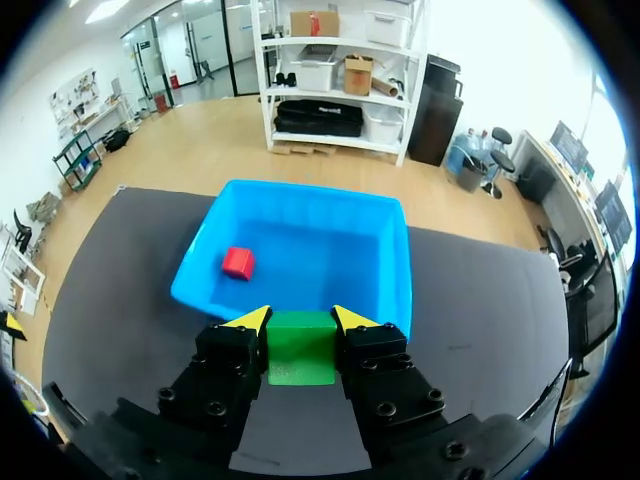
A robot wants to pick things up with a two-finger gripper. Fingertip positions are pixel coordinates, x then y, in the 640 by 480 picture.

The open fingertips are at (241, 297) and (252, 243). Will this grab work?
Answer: Yes

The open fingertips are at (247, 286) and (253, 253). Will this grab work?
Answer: Yes

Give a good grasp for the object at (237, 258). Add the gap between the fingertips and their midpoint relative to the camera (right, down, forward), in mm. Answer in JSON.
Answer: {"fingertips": [[237, 296], [244, 243]], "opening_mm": 76, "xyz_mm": [-85, 45, 256]}

